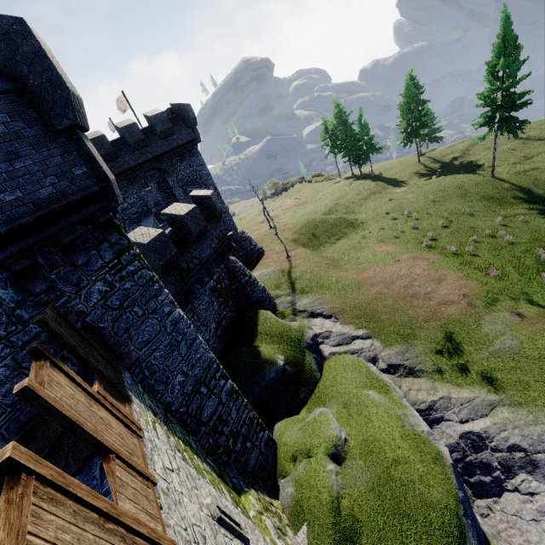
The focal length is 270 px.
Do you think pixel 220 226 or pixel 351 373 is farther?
pixel 220 226

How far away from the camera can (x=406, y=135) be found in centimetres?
4491

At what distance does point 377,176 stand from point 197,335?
42687mm

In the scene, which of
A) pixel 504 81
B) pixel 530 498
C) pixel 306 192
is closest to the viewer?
pixel 530 498

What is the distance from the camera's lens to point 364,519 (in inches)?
338

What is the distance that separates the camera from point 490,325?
1395 centimetres

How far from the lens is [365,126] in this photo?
43844mm

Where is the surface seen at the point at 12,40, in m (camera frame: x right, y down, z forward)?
(-4.87, -4.35, 5.11)

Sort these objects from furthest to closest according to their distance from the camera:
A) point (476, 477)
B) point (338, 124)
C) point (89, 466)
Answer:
1. point (338, 124)
2. point (476, 477)
3. point (89, 466)

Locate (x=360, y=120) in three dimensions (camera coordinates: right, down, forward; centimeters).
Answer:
(1429, -2465, 4419)

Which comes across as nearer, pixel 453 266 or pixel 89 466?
pixel 89 466

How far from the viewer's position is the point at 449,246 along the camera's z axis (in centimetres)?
2181

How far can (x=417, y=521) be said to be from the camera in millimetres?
7871

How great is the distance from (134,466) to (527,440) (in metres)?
13.8

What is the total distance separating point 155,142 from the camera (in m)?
22.8

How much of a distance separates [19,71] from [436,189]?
122 ft

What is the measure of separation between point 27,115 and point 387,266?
21.5 m

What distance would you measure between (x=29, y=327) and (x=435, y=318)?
17844 millimetres

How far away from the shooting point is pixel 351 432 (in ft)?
36.7

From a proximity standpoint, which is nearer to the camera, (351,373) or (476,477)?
(476,477)

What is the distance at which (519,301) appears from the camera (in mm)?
14664

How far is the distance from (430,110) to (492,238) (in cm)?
4861

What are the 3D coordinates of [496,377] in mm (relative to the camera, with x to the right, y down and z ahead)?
(10087, 4746, 12297)
